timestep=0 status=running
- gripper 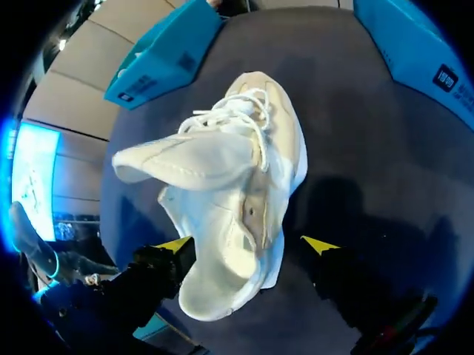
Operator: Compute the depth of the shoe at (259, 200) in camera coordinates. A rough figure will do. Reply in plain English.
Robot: The depth of the shoe at (259, 200) is 101 mm.
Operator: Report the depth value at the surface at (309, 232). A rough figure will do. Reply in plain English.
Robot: Measured from the camera, the surface at (309, 232) is 175 mm away.
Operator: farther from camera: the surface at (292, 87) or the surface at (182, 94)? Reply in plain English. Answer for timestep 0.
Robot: Looking at the surface at (292, 87) and the surface at (182, 94), the one further back is the surface at (182, 94).
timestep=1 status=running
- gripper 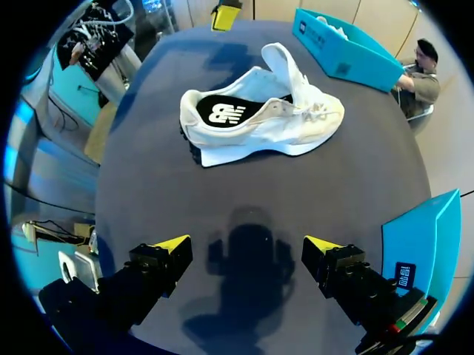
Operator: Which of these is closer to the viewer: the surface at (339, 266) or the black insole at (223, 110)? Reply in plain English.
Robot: Looking at the surface at (339, 266) and the black insole at (223, 110), the camera sits closer to the surface at (339, 266).
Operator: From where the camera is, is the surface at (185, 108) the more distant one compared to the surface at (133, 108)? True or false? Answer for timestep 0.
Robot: False.
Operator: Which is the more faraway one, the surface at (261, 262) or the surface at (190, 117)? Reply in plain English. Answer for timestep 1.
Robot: Of the surface at (261, 262) and the surface at (190, 117), the one sitting further away is the surface at (261, 262).
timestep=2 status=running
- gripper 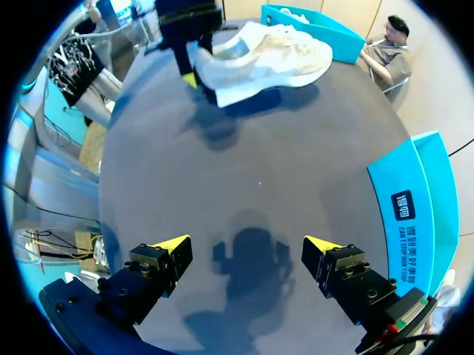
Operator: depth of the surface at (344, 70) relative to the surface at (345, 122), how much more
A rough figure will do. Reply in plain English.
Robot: Relative to the camera, the surface at (344, 70) is deeper than the surface at (345, 122) by 65 mm.
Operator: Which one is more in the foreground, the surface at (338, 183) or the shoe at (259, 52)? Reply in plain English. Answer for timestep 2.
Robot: The surface at (338, 183) and the shoe at (259, 52) differ in depth, and the closer of them is the shoe at (259, 52).
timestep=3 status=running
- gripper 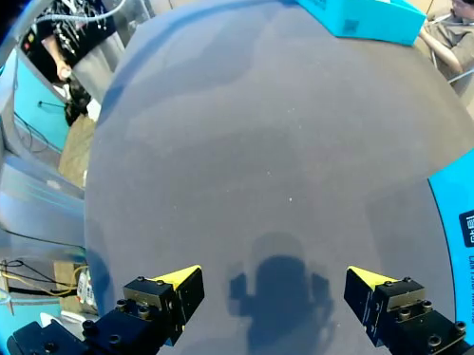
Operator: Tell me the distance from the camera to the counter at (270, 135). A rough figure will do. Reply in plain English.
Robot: The distance between the lens and the counter at (270, 135) is 298 mm.
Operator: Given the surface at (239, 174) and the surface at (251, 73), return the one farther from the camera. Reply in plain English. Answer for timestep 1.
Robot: Given the surface at (239, 174) and the surface at (251, 73), the farther one from the lens is the surface at (239, 174).
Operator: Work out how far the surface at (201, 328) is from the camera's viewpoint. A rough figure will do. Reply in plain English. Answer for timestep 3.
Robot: Measured from the camera, the surface at (201, 328) is 218 mm away.
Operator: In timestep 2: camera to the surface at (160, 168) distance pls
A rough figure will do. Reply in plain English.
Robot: The z-distance from the camera to the surface at (160, 168) is 279 mm.
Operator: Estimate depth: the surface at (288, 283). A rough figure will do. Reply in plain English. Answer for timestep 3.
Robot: The z-distance from the camera to the surface at (288, 283) is 220 mm.
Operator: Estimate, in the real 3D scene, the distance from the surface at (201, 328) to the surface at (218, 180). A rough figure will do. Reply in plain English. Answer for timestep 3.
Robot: The straight-line distance between the surface at (201, 328) and the surface at (218, 180) is 217 mm.
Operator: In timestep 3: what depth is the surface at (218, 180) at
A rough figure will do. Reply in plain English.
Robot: Measured from the camera, the surface at (218, 180) is 289 mm away.
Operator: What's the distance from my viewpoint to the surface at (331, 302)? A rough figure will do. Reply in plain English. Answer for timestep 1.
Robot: The surface at (331, 302) lies at roughly 191 mm from the camera.
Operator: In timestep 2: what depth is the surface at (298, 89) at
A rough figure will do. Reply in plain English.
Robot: The depth at the surface at (298, 89) is 330 mm.
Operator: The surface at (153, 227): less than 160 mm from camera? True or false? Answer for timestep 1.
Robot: False.
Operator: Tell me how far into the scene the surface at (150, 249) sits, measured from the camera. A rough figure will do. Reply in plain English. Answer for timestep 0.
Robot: In camera coordinates, the surface at (150, 249) has a depth of 70 mm.
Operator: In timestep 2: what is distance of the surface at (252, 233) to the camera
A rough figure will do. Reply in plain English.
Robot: The camera sees the surface at (252, 233) at a depth of 246 mm.
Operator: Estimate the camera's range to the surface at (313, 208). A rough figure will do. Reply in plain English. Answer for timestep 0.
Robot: The camera is separated from the surface at (313, 208) by 177 mm.
